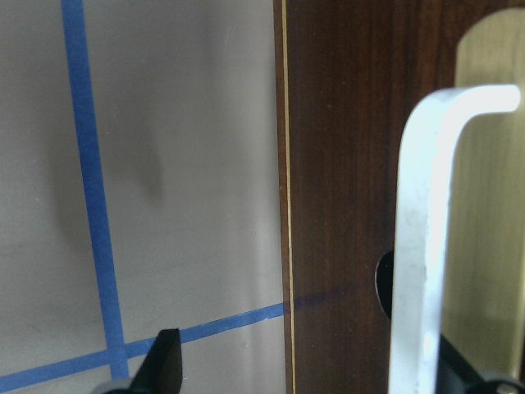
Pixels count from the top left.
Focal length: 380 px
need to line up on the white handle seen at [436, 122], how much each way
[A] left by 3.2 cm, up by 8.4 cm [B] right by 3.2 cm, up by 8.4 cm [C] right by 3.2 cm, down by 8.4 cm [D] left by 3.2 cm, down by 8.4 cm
[B] right by 3.2 cm, up by 8.4 cm
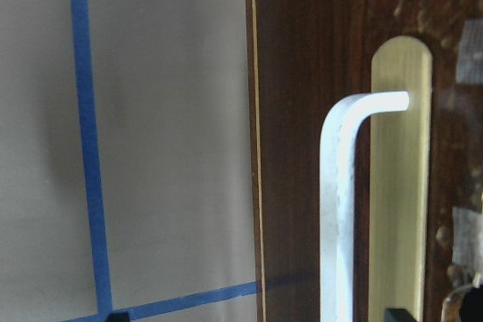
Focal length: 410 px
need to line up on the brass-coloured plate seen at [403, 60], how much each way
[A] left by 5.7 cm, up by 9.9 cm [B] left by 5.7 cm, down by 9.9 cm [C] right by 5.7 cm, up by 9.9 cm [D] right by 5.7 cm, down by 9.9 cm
[C] right by 5.7 cm, up by 9.9 cm
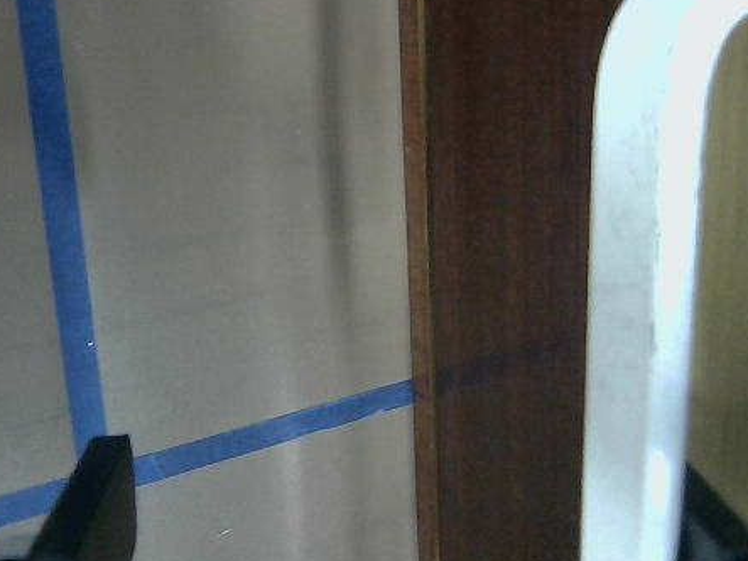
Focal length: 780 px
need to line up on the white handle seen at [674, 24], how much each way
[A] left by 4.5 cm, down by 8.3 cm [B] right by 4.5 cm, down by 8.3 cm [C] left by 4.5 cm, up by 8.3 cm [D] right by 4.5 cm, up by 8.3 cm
[D] right by 4.5 cm, up by 8.3 cm
